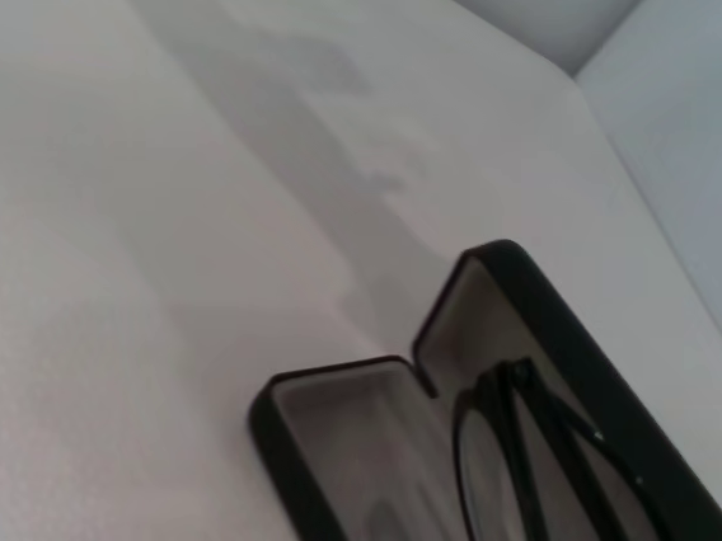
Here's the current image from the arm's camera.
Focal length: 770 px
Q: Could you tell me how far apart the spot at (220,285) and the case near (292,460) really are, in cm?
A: 6.1 centimeters
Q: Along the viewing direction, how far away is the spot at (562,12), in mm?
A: 549 millimeters
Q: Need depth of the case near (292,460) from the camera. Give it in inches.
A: 7.4 inches
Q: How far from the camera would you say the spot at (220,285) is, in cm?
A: 22.5 centimeters
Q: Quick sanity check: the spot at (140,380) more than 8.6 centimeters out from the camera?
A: Yes
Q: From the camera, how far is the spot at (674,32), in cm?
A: 53.1 centimeters
